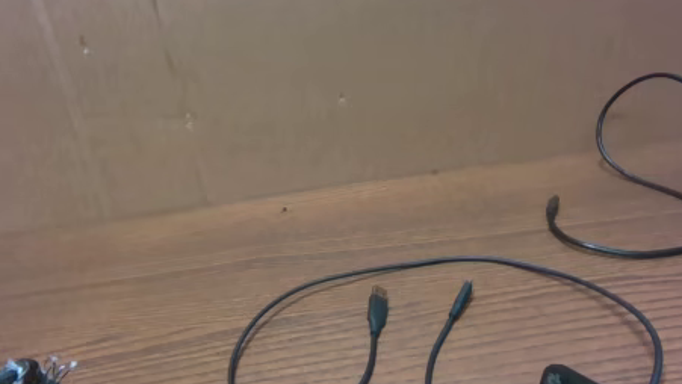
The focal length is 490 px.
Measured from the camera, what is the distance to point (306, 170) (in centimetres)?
63.2

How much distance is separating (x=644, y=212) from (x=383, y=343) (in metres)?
0.30

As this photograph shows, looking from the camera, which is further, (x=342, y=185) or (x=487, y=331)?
(x=342, y=185)

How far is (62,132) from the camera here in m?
0.60

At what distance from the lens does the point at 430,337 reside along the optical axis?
1.197 ft

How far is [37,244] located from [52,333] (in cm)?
23.5

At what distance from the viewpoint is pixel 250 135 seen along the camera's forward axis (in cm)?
61.1

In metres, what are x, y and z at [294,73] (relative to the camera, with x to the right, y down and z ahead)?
(-0.057, -0.140, 0.584)

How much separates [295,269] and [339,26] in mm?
282

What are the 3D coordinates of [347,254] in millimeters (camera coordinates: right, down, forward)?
(5, 62, 486)

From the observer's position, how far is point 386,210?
561 millimetres

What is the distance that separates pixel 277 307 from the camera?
42.3 cm

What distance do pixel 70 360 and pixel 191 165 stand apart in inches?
11.64

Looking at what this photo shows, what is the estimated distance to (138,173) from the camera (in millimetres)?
626

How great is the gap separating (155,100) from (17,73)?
172 millimetres

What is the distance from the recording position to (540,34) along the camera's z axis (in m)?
0.57

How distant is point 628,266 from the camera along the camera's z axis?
41.3 centimetres

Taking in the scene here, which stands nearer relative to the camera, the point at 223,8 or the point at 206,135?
the point at 223,8

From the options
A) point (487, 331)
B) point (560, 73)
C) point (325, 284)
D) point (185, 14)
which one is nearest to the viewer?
point (487, 331)

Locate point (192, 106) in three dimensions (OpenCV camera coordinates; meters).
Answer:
(-0.184, -0.105, 0.595)

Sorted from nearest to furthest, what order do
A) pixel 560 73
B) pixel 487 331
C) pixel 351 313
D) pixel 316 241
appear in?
pixel 487 331 → pixel 351 313 → pixel 316 241 → pixel 560 73

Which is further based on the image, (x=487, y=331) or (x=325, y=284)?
(x=325, y=284)

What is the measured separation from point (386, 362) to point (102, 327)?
0.860 ft
